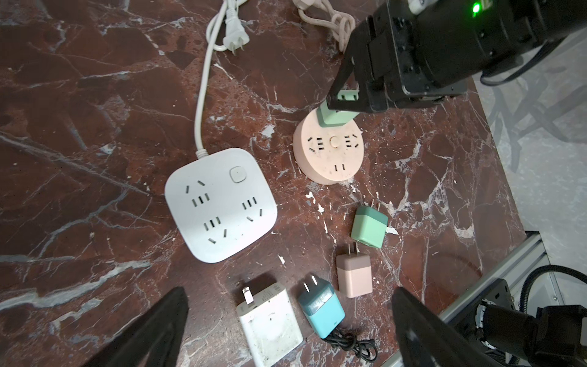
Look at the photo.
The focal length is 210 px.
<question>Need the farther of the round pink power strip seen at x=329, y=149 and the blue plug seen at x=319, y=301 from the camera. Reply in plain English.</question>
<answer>From the camera's viewpoint, the farther of the round pink power strip seen at x=329, y=149 and the blue plug seen at x=319, y=301 is the round pink power strip.</answer>
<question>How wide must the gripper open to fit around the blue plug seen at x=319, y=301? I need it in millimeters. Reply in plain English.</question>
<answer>The physical width of the blue plug seen at x=319, y=301 comes out to 44 mm.</answer>
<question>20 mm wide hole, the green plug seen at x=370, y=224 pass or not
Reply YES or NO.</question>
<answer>NO</answer>
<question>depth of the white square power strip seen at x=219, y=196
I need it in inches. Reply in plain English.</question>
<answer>The camera sees the white square power strip seen at x=219, y=196 at a depth of 8.4 in.</answer>
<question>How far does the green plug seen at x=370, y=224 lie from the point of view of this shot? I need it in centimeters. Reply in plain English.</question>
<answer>In this image, the depth of the green plug seen at x=370, y=224 is roughly 28.6 cm.</answer>
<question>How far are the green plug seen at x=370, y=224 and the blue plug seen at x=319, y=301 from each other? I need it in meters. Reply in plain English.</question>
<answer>The green plug seen at x=370, y=224 and the blue plug seen at x=319, y=301 sit about 0.117 m from each other.</answer>
